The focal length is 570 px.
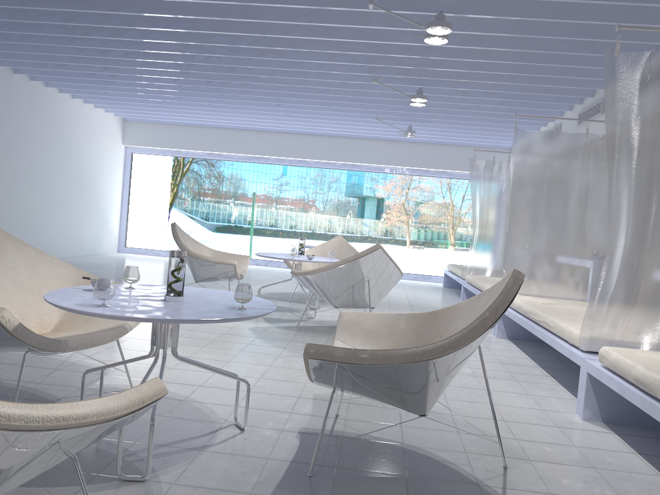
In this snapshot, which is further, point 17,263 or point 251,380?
point 251,380

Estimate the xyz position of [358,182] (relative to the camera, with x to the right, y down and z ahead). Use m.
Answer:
(0.59, -1.35, 11.96)

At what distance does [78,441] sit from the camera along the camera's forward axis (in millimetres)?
1134

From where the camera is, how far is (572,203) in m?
5.02

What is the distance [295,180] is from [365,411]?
9.66 m

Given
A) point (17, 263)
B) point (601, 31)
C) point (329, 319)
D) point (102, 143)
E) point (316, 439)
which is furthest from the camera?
point (102, 143)

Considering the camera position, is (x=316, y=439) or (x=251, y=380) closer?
(x=316, y=439)

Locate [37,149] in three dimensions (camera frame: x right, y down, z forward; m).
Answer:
(-4.10, -1.38, 8.02)

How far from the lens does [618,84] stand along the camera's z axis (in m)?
2.87

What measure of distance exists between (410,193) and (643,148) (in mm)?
9072

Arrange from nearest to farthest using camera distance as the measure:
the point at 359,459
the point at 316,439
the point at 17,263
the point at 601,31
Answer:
the point at 359,459, the point at 316,439, the point at 17,263, the point at 601,31

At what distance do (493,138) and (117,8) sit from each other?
6313mm

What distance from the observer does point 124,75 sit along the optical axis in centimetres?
724

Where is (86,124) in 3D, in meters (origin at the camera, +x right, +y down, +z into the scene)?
(-3.94, -1.99, 9.23)

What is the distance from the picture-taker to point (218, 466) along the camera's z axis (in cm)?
197

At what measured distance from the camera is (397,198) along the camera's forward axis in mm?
11888

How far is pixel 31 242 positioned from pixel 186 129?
11.6 feet

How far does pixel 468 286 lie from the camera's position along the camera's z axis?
22.3ft

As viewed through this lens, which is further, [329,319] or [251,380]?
[329,319]

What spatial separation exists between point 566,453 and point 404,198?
969 centimetres

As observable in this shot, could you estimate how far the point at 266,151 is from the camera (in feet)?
33.8

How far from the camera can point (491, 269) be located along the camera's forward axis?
23.7 feet

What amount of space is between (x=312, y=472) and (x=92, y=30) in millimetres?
5007
